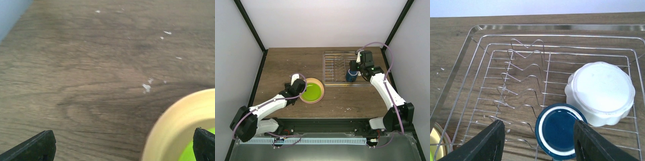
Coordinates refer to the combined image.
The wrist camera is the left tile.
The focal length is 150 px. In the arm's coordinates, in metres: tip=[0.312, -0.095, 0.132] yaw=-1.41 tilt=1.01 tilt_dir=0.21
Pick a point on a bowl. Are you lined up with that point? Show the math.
Bowl: at (178, 125)
Spot straight below the gripper: (131, 159)
Offset right in the picture ≈ 0.056 m
Offset up in the picture ≈ 0.028 m
Picture right, in the arm's axes = (cos(yaw), sin(yaw)) = (cos(-1.41), sin(-1.41)) = (0.160, -0.987)
Picture up, in the arm's axes = (-sin(yaw), cos(yaw)) = (0.987, 0.160)
Move = offset right · picture right + offset up · picture up = 0.056 · (0.160, -0.987) + 0.028 · (0.987, 0.160) = (0.037, -0.051) m
New position = tip + move = (0.312, -0.095) + (0.037, -0.051) = (0.349, -0.146) m
Distance to move = √(0.037² + (-0.051)²) = 0.063 m
Lined up (within 0.02 m)? 0.063 ≥ 0.02, so no
